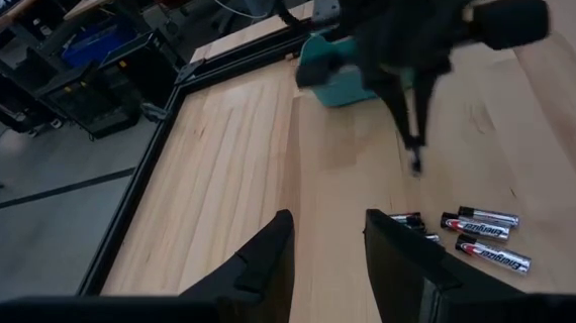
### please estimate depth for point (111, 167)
Roughly 97 in.

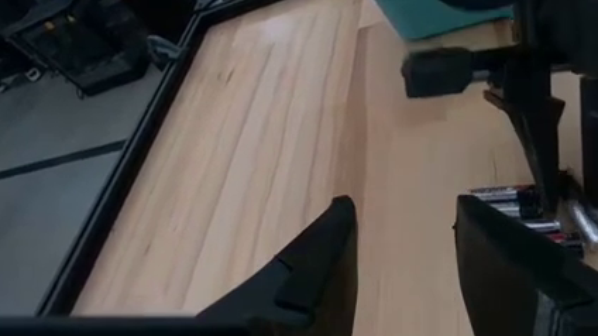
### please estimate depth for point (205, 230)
Roughly 16 in.

